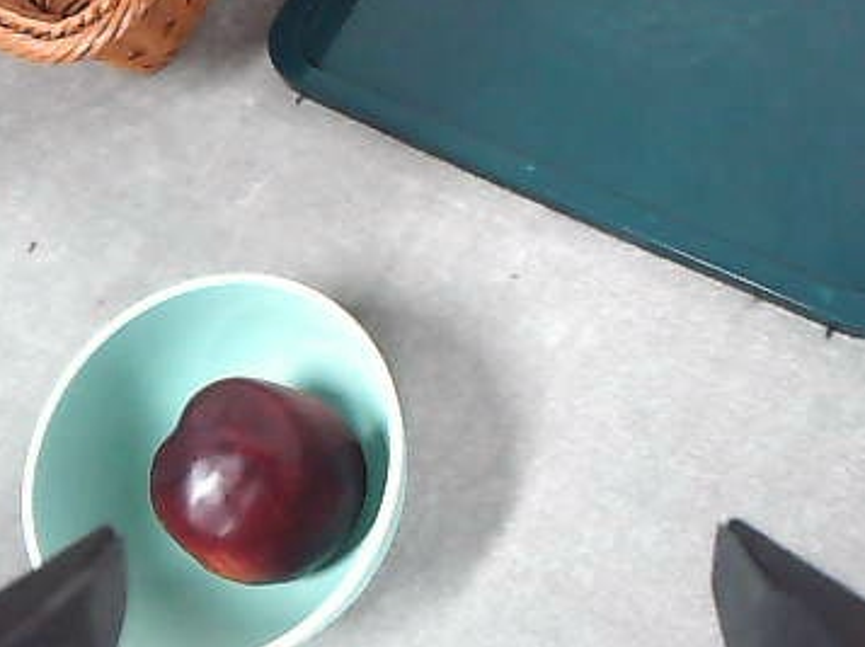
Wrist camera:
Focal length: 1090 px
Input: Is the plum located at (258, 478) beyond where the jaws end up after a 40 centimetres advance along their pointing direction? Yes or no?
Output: no
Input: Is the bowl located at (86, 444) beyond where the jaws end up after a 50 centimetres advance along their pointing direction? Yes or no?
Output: no
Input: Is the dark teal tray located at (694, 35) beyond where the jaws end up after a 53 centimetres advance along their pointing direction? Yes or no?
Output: no
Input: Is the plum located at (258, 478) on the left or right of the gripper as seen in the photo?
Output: left
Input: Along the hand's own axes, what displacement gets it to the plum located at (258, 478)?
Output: left: 4.6 centimetres, down: 8.8 centimetres, forward: 16.7 centimetres
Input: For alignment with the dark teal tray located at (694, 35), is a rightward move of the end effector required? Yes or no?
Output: yes
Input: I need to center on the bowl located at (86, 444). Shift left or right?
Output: left
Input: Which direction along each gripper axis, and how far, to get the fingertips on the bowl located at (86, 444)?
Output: left: 10.5 centimetres, down: 9.5 centimetres, forward: 19.9 centimetres
